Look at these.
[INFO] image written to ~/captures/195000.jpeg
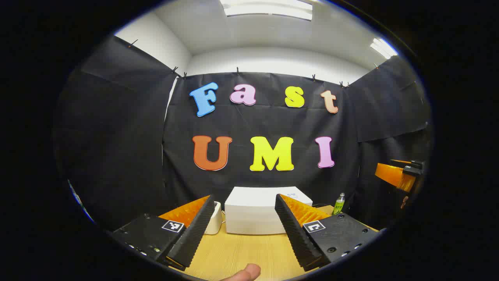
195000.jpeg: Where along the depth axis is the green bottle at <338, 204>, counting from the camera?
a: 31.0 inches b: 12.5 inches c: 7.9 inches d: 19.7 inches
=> d
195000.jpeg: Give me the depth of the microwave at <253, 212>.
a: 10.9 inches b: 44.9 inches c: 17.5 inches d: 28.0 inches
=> c
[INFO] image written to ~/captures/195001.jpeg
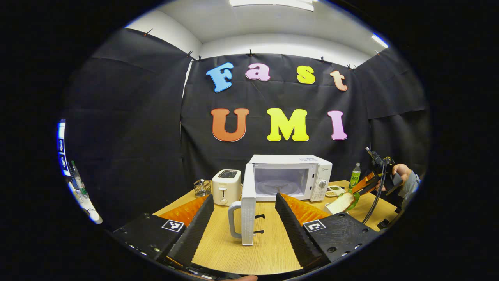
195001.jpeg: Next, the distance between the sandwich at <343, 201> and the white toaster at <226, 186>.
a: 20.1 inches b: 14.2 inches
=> a
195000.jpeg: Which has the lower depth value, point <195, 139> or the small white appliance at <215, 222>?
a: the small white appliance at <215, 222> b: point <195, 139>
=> a
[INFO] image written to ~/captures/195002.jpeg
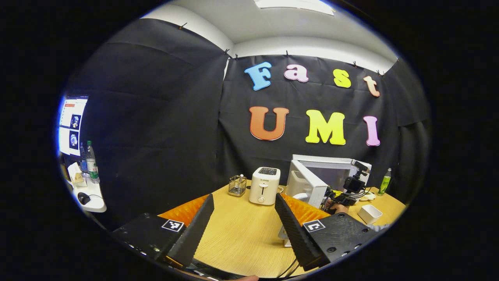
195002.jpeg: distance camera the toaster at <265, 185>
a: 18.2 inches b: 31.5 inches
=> a
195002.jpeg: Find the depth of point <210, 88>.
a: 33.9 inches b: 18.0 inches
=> a
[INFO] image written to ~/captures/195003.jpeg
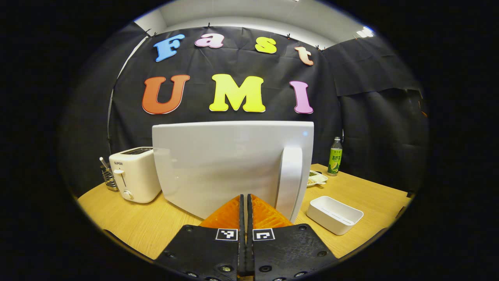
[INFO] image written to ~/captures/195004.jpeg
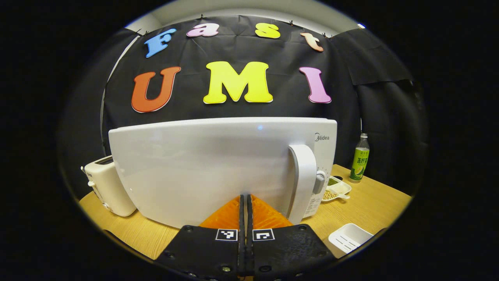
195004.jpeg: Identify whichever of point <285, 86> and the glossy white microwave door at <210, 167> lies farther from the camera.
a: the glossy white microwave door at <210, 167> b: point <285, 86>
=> b
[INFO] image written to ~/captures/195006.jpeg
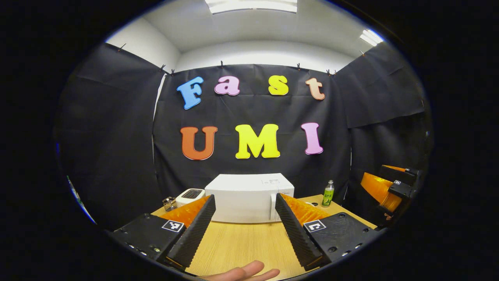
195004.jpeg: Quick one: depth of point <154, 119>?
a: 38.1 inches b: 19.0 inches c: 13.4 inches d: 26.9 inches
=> b
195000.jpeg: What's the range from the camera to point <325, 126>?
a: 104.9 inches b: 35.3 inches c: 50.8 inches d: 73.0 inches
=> b
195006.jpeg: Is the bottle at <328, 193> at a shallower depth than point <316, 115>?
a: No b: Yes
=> b
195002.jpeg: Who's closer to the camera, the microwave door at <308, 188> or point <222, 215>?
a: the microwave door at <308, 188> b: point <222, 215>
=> a
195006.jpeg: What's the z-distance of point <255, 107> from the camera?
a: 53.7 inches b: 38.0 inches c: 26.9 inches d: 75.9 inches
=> b
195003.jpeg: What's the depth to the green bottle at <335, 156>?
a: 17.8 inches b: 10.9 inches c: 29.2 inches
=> a
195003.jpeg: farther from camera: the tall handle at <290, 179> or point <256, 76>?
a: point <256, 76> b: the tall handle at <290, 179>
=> a
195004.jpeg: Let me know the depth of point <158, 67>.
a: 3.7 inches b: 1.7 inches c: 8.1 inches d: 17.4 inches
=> d
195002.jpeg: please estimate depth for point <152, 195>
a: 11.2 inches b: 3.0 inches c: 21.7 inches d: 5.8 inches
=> c
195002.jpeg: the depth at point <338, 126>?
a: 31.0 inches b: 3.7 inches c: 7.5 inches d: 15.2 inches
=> a
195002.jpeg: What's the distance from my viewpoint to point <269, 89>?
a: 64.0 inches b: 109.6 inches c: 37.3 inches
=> c
